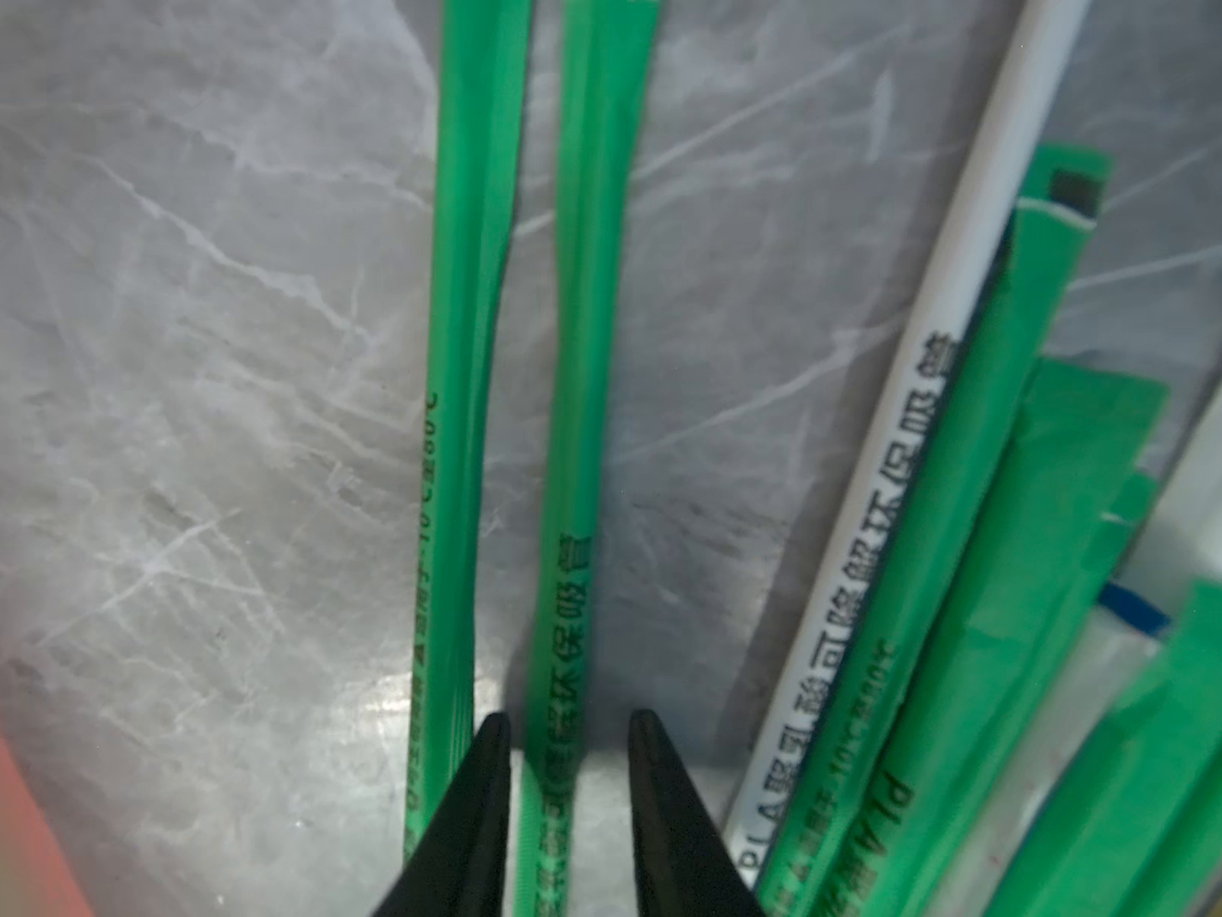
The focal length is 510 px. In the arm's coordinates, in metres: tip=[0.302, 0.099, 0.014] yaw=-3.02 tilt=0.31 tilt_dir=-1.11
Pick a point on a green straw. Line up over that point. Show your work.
Green straw: at (578, 445)
Where the gripper would land: (573, 742)
Offset right in the picture ≈ 0.001 m
Offset up in the picture ≈ 0.052 m
Picture right, in the arm's axes = (cos(yaw), sin(yaw)) = (cos(-3.02), sin(-3.02)) = (-0.993, -0.121)
Picture up, in the arm's axes = (-sin(yaw), cos(yaw)) = (0.121, -0.993)
Move = offset right * picture right + offset up * picture up = 0.001 * (-0.993, -0.121) + 0.052 * (0.121, -0.993) = (0.005, -0.052) m
Target = tip + move = (0.302, 0.099) + (0.005, -0.052) = (0.307, 0.047) m
Length of the move = sqrt(0.005^2 + (-0.052)^2) = 0.052 m
Lined up to begin with (within 0.02 m)? 0.052 >= 0.02, so no
